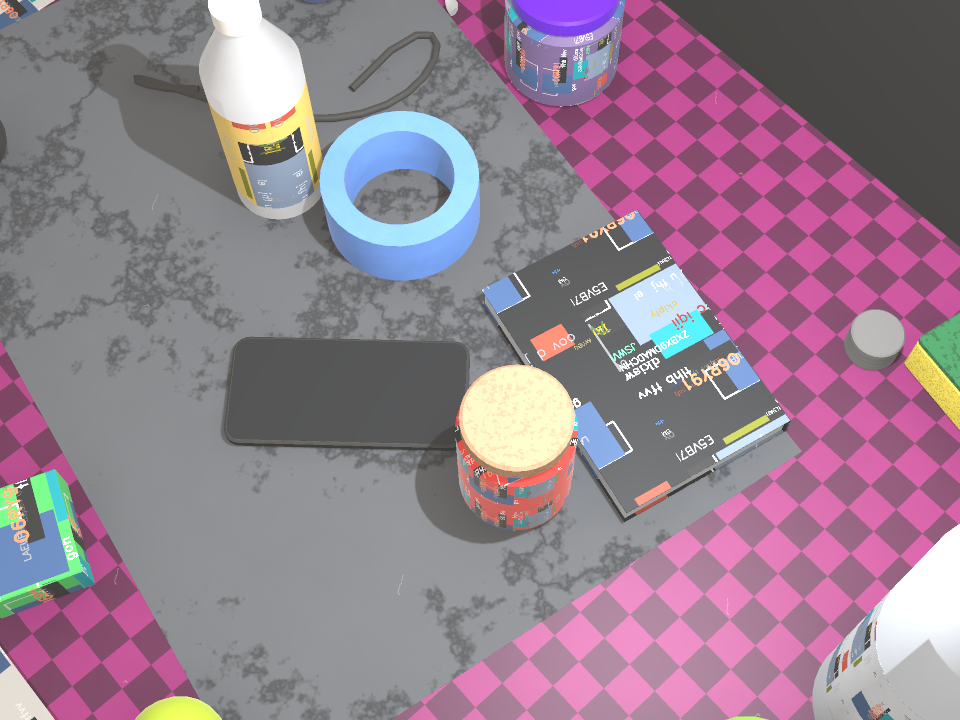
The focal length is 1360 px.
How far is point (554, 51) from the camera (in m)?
0.95
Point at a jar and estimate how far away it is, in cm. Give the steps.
Position in the image: (516, 446)
Edges: (456, 447), (575, 447)
Apparent size = 575 - 456 = 119 px
True size ≈ 7.0 cm
Distance from the camera = focal length · true size / apparent size = 1360 · 7.0 / 119 = 80.0 cm
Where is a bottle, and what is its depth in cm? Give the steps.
Position in the image: (261, 110)
Edges: (213, 117), (308, 96)
Apparent size = √((308 - 213)² + (117 - 96)²) = 97 px
True size ≈ 6.3 cm
Distance from the camera = focal length · true size / apparent size = 1360 · 6.3 / 97 = 88.3 cm
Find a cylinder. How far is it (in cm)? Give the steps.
Position in the image: (874, 339)
Edges: (860, 366), (889, 313)
Apparent size = √((889 - 860)² + (366 - 313)²) = 60 px
True size ≈ 4.0 cm
Distance from the camera = focal length · true size / apparent size = 1360 · 4.0 / 60 = 90.7 cm
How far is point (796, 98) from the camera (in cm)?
133.4
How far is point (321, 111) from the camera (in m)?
1.01
